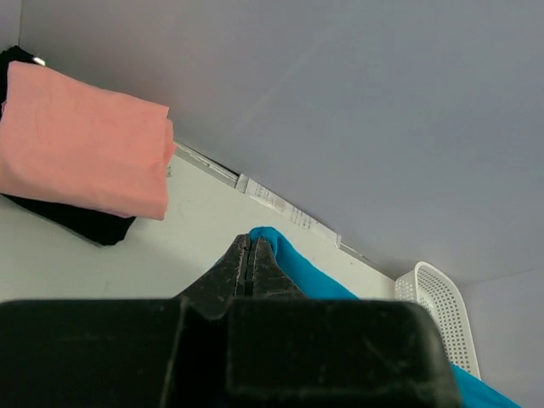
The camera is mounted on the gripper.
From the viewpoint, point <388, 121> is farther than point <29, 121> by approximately 0.165 meters.
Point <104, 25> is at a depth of 0.514 meters.
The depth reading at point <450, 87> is 0.514 meters.
